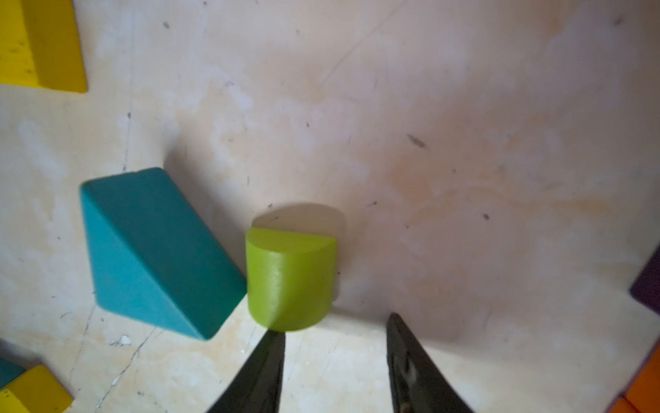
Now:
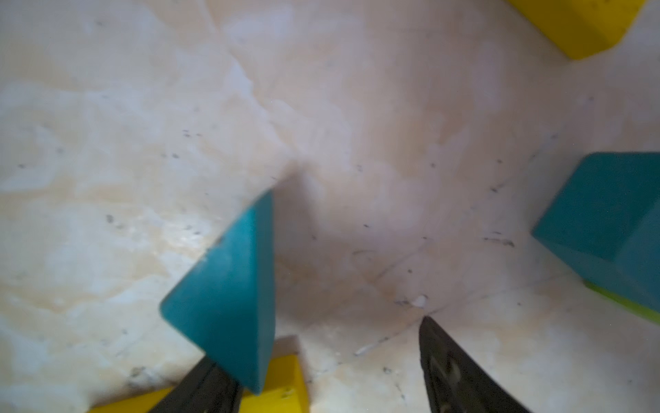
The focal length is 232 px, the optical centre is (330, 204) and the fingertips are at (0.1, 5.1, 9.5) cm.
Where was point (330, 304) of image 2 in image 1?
[73, 354]
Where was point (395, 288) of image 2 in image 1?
[102, 334]
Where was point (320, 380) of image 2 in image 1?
[104, 405]
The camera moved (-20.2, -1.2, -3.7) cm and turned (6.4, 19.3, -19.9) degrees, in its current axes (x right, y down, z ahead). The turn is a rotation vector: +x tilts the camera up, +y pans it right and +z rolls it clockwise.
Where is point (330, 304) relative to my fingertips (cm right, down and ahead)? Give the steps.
Match in image 1: (73, 354)
Lens distortion: small
With the camera's turn undone = (73, 354) rotated by (-6.4, -19.3, 19.9) degrees = (-385, 328)
Shift in x = -385 − 330 = -715 px
Pixels from centre = -385 − 330 = -715 px
Depth = (focal length × move right − pixels from centre × move ahead) ÷ shift = (232 × (-20.2) − (-715) × (-3.7)) ÷ (-715) = (-4686.4 − 2645.5) ÷ (-715) = -7331.9 ÷ (-715) = 10.3 cm
Right of the camera ≈ 0.0 cm
Down from the camera ≈ 4.2 cm
From the fingertips = (right, down, depth) − fingertips = (0.0, 4.2, 10.3) − (0.1, 5.1, 9.5) = (-0.1, -0.9, 0.8) cm
Between the fingers? maybe
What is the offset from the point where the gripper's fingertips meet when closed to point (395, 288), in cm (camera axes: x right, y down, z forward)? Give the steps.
Match in image 1: (102, 334)
Lens distortion: small
With the camera's turn undone = (102, 334) rotated by (-6.4, -19.3, 19.9) degrees = (-259, 301)
Shift in x = -259 − 395 = -654 px
Pixels from centre = -259 − 330 = -589 px
Depth = (focal length × move right − pixels from centre × move ahead) ÷ shift = (232 × (-20.2) − (-589) × (-3.7)) ÷ (-654) = (-4686.4 − 2179.3) ÷ (-654) = -6865.7 ÷ (-654) = 10.5 cm
Right of the camera ≈ 2.9 cm
Down from the camera ≈ 3.6 cm
From the fingertips = (right, down, depth) − fingertips = (2.9, 3.6, 10.5) − (0.1, 5.1, 9.5) = (2.8, -1.5, 1.0) cm
Between the fingers? no
